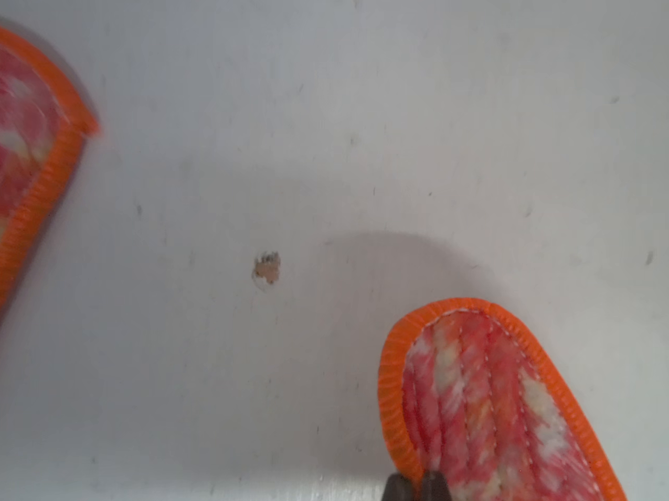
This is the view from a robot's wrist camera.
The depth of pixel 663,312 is 11 centimetres.
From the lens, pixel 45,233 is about 13 centimetres away.
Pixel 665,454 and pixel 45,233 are 23 centimetres apart.
